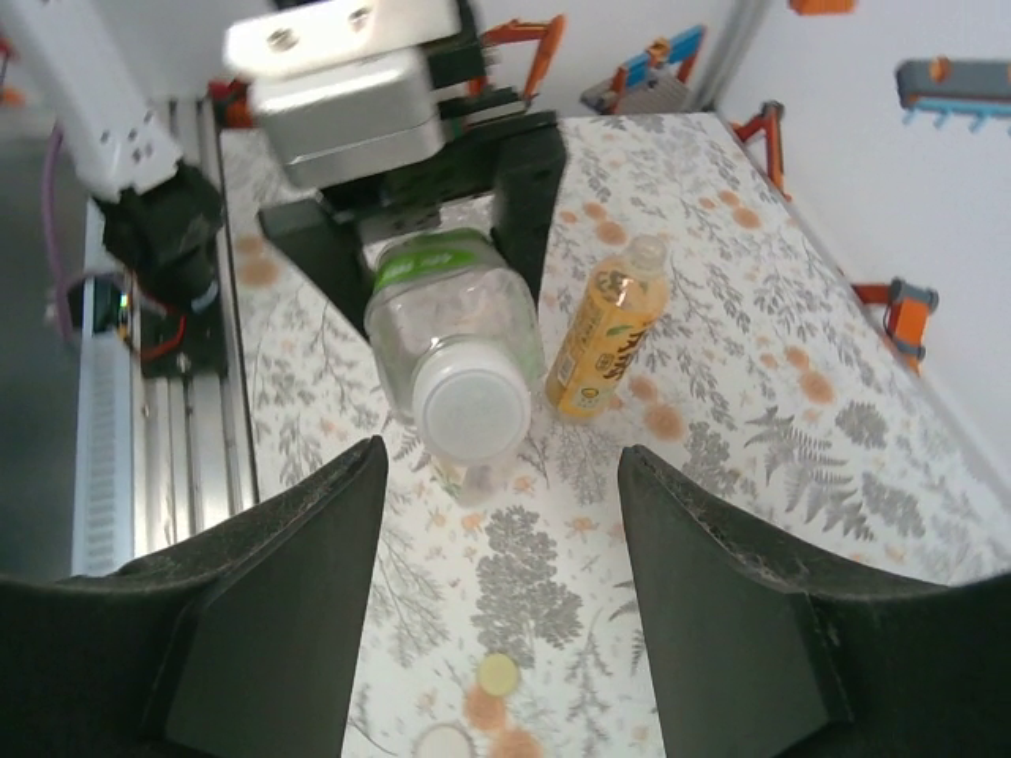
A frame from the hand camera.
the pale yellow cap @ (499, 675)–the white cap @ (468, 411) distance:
0.37 m
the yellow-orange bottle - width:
0.06 m
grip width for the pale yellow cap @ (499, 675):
0.03 m
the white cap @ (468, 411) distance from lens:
0.17 m
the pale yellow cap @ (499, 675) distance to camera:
0.46 m
